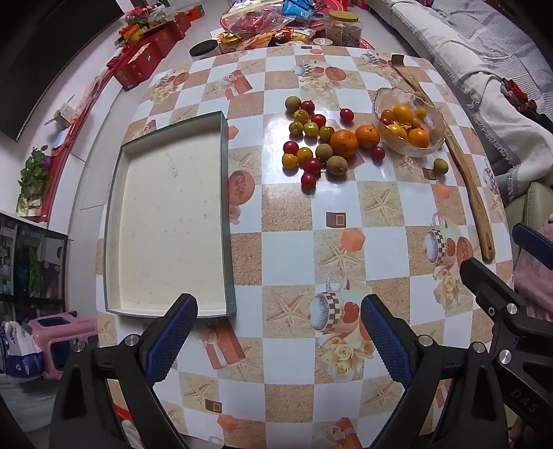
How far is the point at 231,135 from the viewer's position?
0.312 m

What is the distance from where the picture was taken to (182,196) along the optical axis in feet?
0.958

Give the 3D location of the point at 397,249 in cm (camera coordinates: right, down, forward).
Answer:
(15.6, 1.7, 24.8)

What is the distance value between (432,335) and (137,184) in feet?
1.723

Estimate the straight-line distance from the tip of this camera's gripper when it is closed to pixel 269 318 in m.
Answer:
0.137

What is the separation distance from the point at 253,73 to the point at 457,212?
0.459 m

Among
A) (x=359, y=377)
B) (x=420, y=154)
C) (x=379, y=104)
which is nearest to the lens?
(x=359, y=377)

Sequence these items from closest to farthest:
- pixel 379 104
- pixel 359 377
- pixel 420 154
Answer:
pixel 359 377
pixel 420 154
pixel 379 104

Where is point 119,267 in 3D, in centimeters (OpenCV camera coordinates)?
(-26.8, 5.2, 28.2)

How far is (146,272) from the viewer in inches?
10.80

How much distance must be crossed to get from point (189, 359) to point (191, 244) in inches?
6.54

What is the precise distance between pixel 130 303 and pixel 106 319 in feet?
0.266

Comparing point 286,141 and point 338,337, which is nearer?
point 338,337

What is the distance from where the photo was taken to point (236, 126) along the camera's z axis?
0.316 m

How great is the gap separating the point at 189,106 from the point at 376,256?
0.429m

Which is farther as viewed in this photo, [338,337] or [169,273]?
[169,273]

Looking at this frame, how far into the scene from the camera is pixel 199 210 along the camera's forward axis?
0.935 feet

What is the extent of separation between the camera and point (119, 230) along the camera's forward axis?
295mm

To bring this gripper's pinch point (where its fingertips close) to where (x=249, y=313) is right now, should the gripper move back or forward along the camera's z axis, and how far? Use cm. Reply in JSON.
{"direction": "forward", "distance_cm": 12.2}

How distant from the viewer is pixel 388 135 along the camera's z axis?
0.801 feet

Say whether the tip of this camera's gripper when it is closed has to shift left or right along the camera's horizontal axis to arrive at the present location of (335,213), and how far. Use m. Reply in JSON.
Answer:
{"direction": "right", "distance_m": 0.074}

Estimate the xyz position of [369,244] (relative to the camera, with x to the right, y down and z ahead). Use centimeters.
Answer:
(11.6, 1.0, 25.5)

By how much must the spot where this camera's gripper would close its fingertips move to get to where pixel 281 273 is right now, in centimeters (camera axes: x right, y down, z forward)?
(0.4, 1.1, 12.9)

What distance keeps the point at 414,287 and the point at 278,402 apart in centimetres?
23.8

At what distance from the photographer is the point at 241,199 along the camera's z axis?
0.937ft

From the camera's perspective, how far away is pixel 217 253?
27.1 centimetres
